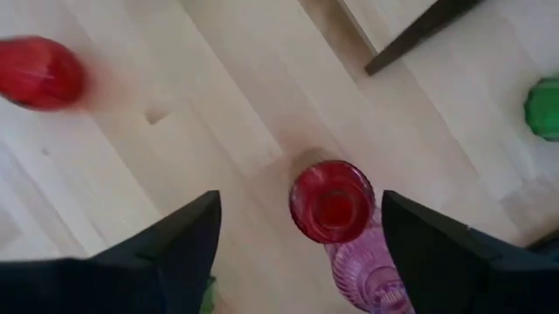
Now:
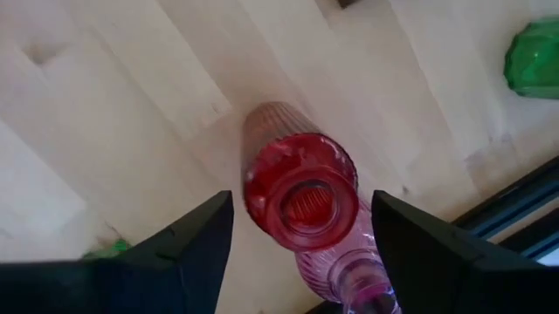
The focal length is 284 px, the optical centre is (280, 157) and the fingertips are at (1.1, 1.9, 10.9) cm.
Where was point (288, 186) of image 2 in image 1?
[320, 195]
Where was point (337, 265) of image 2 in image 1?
[366, 275]
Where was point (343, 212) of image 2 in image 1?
[359, 214]
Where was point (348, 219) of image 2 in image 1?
[363, 220]
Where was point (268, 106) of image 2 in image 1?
[313, 153]
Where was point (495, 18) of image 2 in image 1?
[507, 76]
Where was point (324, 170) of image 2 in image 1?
[349, 184]
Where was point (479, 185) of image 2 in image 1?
[521, 228]
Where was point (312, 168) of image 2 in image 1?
[340, 183]
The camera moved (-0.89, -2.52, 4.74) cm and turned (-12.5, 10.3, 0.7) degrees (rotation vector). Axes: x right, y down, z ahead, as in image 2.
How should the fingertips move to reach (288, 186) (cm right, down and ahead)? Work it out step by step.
Same point in image 1: (320, 195)
Lens distortion: small
Corrected for the turn = (320, 195) rotated by (12.5, -10.3, -0.7) degrees = (268, 132)
Disparity in y = 132 - 186 = -54 px
Pixels from centre = 132 - 157 = -25 px
Depth = (focal length * move down - pixels from centre * move ahead) / disparity = (284 * (-2.52) - (-25) * 4.74) / (-54) = (-715.68 - (-118.5)) / (-54) = -597.18 / (-54) = 11.1 cm
Right of the camera = (x - centre x) * depth / focal length = (288 - 280) * 11.1 / 284 = 0.3 cm
Down from the camera = (y - centre y) * depth / focal length = (186 - 157) * 11.1 / 284 = 1.1 cm
Offset = (right, down, depth) - fingertips = (0.3, 1.1, 11.1) - (1.1, 1.9, 10.9) = (-0.8, -0.8, 0.2) cm
Between the fingers? yes
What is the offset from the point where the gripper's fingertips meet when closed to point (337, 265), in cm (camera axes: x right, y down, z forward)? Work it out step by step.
Same point in image 1: (366, 275)
Lens distortion: small
Corrected for the turn = (366, 275) rotated by (12.5, -10.3, -0.7) degrees = (310, 204)
Disparity in y = 204 - 265 = -61 px
Pixels from centre = 204 - 157 = 47 px
Depth = (focal length * move down - pixels from centre * move ahead) / disparity = (284 * (-2.52) - 47 * 4.74) / (-61) = (-715.68 - 222.78) / (-61) = -938.46 / (-61) = 15.4 cm
Right of the camera = (x - centre x) * depth / focal length = (337 - 280) * 15.4 / 284 = 3.1 cm
Down from the camera = (y - centre y) * depth / focal length = (265 - 157) * 15.4 / 284 = 5.9 cm
Offset = (right, down, depth) - fingertips = (3.1, 5.9, 15.4) - (1.1, 1.9, 10.9) = (2.0, 4.0, 4.5) cm
Between the fingers? no
